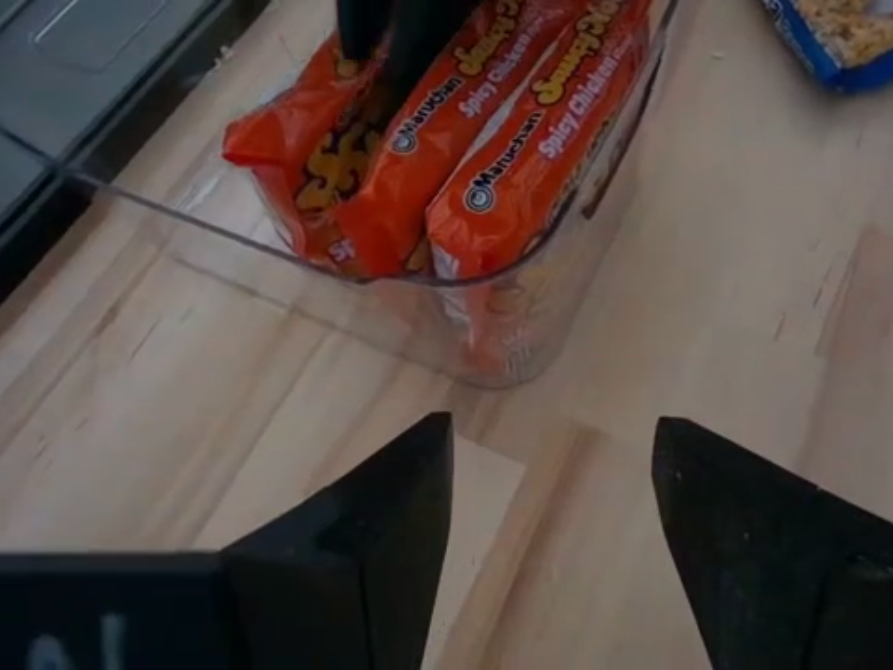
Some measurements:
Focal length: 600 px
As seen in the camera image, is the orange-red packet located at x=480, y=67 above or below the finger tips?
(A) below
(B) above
(B)
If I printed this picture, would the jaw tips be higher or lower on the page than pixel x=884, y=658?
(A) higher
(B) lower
(A)
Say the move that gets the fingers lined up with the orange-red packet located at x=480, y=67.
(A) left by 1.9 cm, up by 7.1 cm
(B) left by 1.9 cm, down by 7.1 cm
(A)
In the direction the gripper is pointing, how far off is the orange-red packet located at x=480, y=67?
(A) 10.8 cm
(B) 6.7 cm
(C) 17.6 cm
(A)
